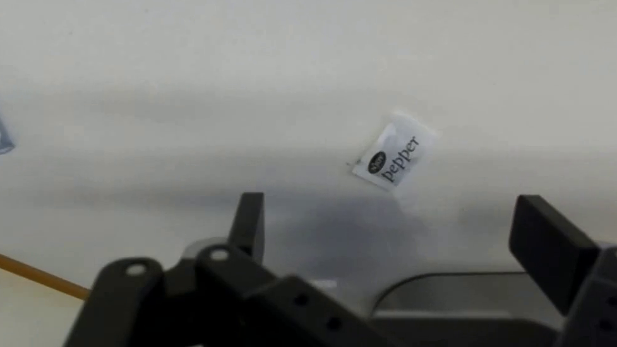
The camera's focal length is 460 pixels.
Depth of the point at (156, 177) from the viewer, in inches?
8.6 in

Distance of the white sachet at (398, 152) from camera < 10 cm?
no

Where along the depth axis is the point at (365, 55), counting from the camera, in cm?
19.8 cm

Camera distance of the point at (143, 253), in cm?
24.2 cm

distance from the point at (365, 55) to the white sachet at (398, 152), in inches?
2.1 in

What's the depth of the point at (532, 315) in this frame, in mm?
274 mm

